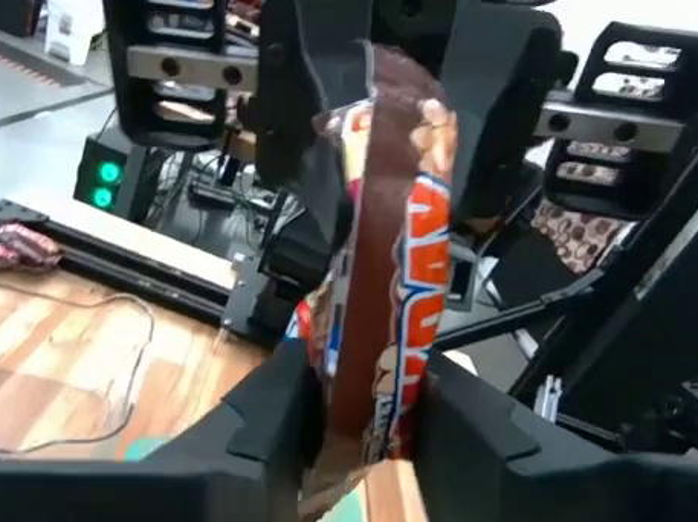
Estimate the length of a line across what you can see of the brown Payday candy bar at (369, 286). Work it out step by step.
Real size ≈ 8.1 cm
Endpoints: (342, 496), (400, 54)
Size in the image = √((400 - 342)² + (496 - 54)²) = 446 px
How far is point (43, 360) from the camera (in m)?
0.475
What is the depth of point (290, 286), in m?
0.620
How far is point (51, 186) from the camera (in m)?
2.623
